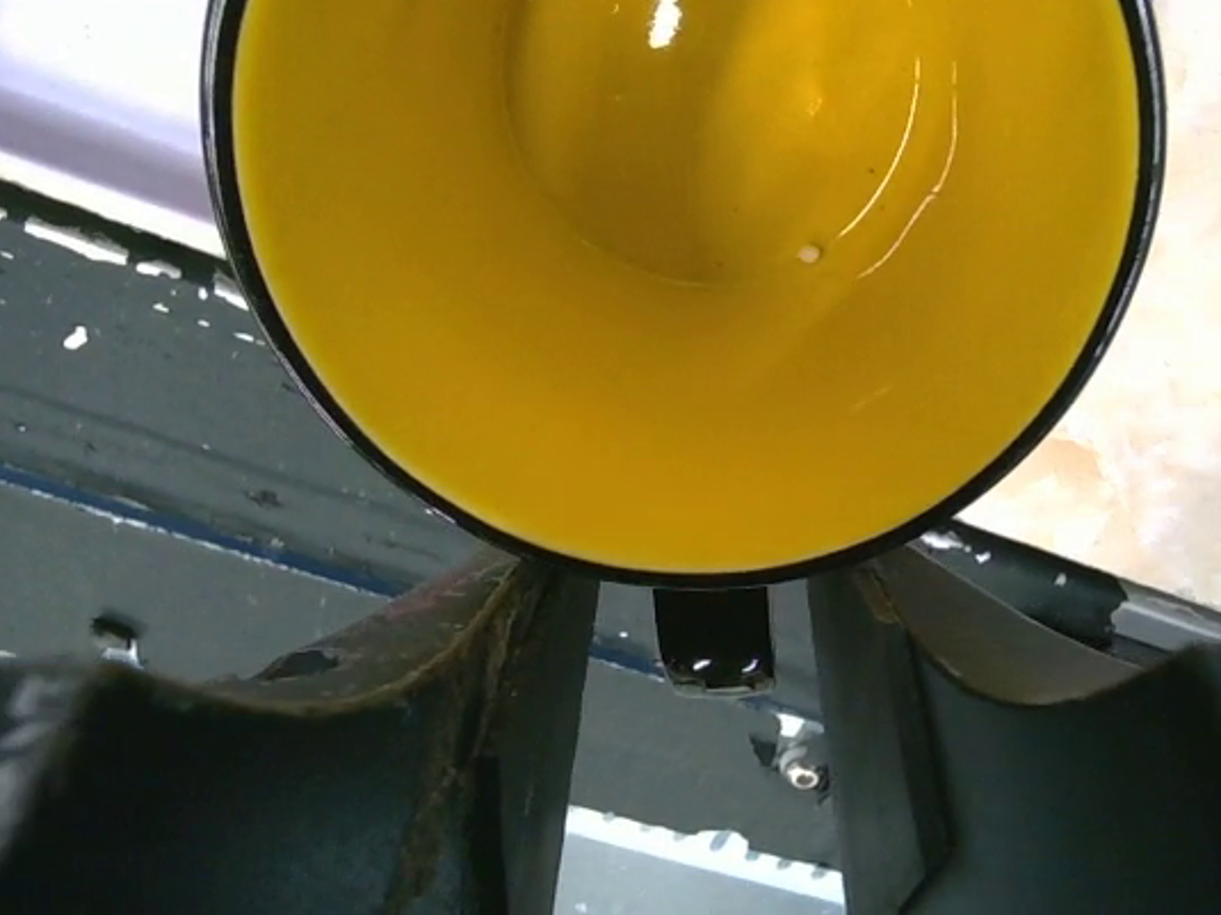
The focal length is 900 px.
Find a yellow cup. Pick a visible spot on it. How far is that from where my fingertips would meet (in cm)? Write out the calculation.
Where the fingertips would meet: pixel (705, 496), depth ≈ 14.9 cm
Yellow cup: pixel (685, 179), depth ≈ 13.0 cm
Forward = object depth − fingertip depth = 13.0 − 14.9 = -1.9 cm
Right of the fingertips ≈ -0.2 cm
Down from the fingertips ≈ -4.8 cm
Straight-line distance = √(forward² + right² + down²) = √((-1.9)² + (-0.2)² + (-4.8)²) = 5.2 cm
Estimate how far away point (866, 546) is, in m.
0.094
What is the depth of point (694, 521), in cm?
9.7
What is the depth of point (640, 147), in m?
0.128
